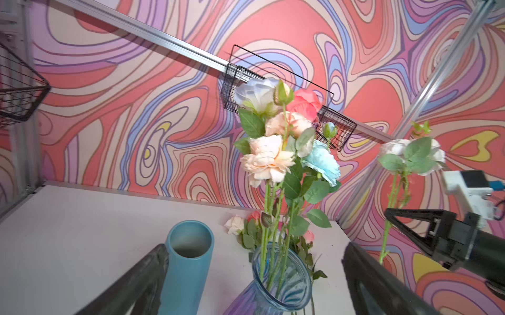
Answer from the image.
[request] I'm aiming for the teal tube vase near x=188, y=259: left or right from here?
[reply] left
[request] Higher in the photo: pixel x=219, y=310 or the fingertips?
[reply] the fingertips
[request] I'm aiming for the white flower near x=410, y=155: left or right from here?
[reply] right
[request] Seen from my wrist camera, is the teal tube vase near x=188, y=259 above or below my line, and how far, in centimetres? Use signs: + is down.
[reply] 14.3
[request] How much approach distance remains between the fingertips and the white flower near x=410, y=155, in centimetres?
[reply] 24.7
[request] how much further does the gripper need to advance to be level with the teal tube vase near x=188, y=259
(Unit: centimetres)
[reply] 9.6
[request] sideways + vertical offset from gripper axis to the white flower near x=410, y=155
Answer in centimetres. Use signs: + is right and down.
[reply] [31.4, 7.0]
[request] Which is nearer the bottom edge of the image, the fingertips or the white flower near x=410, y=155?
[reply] the fingertips
